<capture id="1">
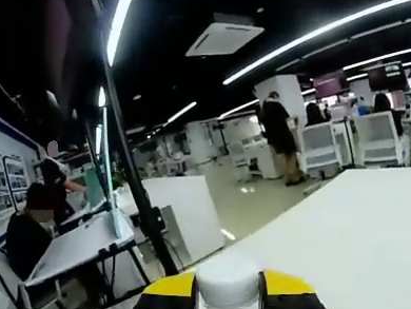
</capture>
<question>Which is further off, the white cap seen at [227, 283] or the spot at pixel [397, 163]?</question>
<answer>The spot at pixel [397, 163].</answer>
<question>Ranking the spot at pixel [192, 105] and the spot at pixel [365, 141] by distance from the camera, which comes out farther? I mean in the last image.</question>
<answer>The spot at pixel [192, 105].</answer>
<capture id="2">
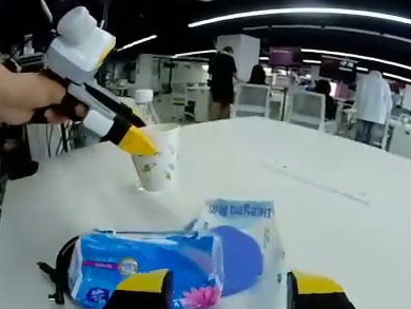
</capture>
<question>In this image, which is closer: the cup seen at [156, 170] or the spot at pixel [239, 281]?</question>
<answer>The spot at pixel [239, 281].</answer>
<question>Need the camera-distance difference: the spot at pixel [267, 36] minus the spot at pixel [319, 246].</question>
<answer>15.8 ft.</answer>
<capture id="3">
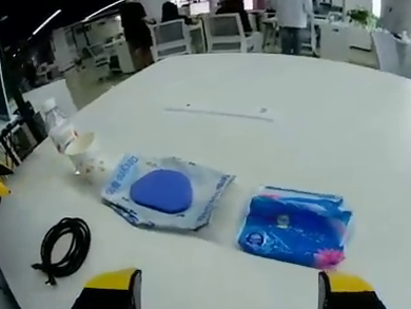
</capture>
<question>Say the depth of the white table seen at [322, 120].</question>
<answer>1.4 ft.</answer>
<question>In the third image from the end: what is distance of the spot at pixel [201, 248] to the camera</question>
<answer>6.2 ft.</answer>
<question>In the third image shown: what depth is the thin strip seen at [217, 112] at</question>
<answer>1.7 ft.</answer>
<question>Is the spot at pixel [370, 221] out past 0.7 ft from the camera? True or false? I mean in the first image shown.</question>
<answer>True.</answer>
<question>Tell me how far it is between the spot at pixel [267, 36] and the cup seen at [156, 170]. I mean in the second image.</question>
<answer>19.4 ft.</answer>
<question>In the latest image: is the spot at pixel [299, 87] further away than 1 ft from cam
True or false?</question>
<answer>True.</answer>
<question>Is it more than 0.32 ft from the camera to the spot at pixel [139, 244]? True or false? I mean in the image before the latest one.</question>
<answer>True.</answer>
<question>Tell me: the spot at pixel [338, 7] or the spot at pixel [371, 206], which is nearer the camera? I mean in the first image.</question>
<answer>The spot at pixel [371, 206].</answer>
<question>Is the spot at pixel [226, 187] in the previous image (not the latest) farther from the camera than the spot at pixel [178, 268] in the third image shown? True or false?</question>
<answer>True.</answer>
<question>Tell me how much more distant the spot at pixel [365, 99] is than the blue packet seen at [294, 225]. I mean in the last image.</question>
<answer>0.8 ft.</answer>
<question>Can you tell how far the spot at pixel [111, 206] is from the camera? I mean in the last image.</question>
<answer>1.1 ft.</answer>
